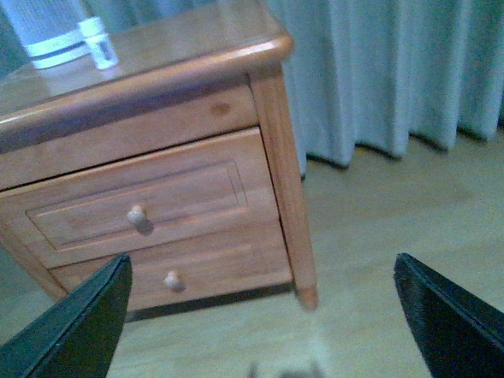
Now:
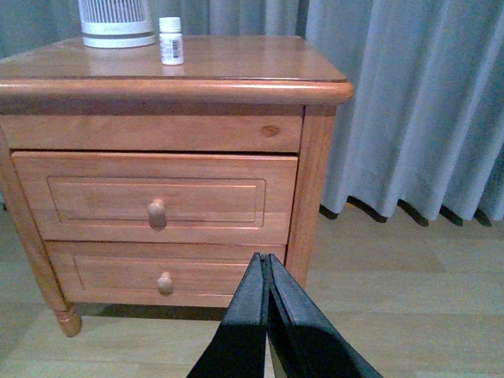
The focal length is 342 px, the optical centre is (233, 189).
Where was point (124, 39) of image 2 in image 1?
[68, 52]
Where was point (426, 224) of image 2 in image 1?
[445, 150]
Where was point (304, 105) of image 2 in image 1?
[245, 74]
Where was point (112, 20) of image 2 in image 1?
[50, 35]
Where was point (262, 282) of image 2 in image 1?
on the gripper
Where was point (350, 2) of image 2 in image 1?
out of view
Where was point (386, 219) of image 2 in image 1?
[400, 156]
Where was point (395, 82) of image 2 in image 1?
[373, 9]
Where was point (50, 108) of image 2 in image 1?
[0, 147]
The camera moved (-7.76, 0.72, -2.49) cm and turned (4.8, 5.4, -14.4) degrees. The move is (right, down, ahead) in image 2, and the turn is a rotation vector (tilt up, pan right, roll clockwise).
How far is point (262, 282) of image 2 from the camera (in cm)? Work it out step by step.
In image 1: it moves with the camera, so can't triangulate
Estimated depth ≈ 8.5 cm
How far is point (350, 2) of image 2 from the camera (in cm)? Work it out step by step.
In image 1: out of view, so can't triangulate
Estimated depth ≈ 75.0 cm
